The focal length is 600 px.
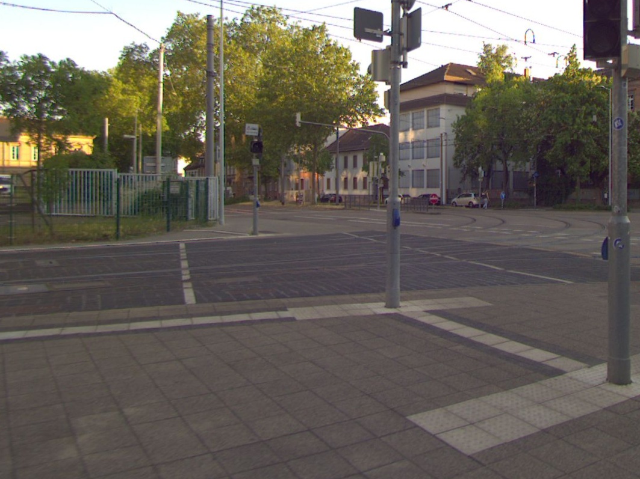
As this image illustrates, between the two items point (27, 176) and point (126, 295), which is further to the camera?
point (27, 176)

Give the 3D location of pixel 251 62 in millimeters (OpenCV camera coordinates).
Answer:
(-7046, -17878, 62811)

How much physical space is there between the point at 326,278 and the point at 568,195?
173ft

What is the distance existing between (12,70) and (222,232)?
273 inches

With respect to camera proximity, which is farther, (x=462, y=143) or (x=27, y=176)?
(x=462, y=143)

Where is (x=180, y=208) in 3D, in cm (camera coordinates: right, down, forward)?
(-498, -110, 2252)

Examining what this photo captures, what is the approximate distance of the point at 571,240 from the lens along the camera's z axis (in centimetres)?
1555

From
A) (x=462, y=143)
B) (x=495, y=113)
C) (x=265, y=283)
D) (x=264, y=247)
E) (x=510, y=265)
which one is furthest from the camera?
(x=495, y=113)

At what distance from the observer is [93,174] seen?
26.3 meters

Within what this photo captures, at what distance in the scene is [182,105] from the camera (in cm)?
6487

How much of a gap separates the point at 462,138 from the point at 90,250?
160 ft

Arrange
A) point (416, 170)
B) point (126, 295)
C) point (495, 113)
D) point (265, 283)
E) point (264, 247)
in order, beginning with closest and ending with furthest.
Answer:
point (126, 295)
point (265, 283)
point (264, 247)
point (495, 113)
point (416, 170)

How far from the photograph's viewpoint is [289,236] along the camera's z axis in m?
17.6

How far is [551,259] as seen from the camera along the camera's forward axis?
11.3 metres

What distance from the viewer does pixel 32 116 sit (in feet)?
55.3

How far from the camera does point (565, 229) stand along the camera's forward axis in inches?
783

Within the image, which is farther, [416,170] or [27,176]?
[416,170]

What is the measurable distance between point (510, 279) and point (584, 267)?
89.7 inches

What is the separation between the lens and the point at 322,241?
634 inches

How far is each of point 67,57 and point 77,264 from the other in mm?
9438

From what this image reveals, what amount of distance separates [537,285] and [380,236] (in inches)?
369

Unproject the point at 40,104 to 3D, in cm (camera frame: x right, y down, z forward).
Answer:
(-778, -369, 1766)

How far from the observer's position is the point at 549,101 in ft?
174
